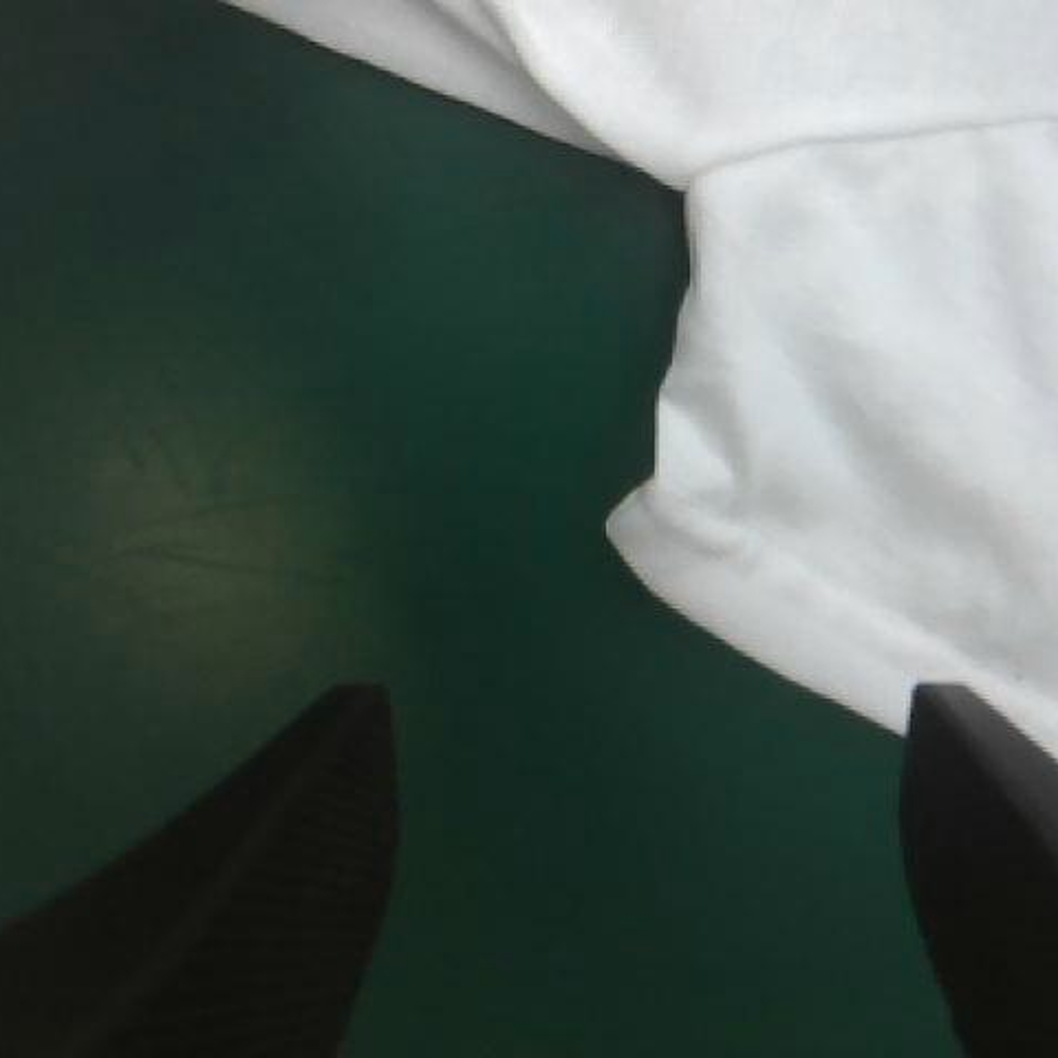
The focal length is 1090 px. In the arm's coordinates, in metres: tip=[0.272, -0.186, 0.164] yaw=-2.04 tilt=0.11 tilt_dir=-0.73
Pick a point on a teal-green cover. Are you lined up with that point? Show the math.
Teal-green cover: at (281, 444)
Where the gripper would land: (638, 526)
Error right in the picture ≈ -0.065 m
Error up in the picture ≈ 0.018 m
Picture right, in the arm's axes = (cos(yaw), sin(yaw)) = (cos(-2.04), sin(-2.04)) = (-0.452, -0.892)
Picture up, in the arm's axes = (-sin(yaw), cos(yaw)) = (0.892, -0.452)
Move = error right × picture right + error up × picture up = -0.065 × (-0.452, -0.892) + 0.018 × (0.892, -0.452) = (0.045, 0.050) m
New position = tip + move = (0.272, -0.186) + (0.045, 0.050) = (0.317, -0.136) m
Length of the move = √(0.045² + 0.050²) = 0.067 m
Lined up (within 0.02 m)? 0.067 ≥ 0.02, so no
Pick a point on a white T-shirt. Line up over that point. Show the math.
White T-shirt: at (1010, 400)
Where the gripper would land: (638, 526)
Error right in the picture ≈ 0.067 m
Error up in the picture ≈ 0.022 m
Picture right, in the arm's axes = (cos(yaw), sin(yaw)) = (cos(-2.04), sin(-2.04)) = (-0.452, -0.892)
Picture up, in the arm's axes = (-sin(yaw), cos(yaw)) = (0.892, -0.452)
Move = error right × picture right + error up × picture up = 0.067 × (-0.452, -0.892) + 0.022 × (0.892, -0.452) = (-0.011, -0.070) m
New position = tip + move = (0.272, -0.186) + (-0.011, -0.070) = (0.261, -0.256) m
Length of the move = √((-0.011)² + (-0.070)²) = 0.071 m
Lined up to begin with (within 0.02 m)? 0.071 ≥ 0.02, so no
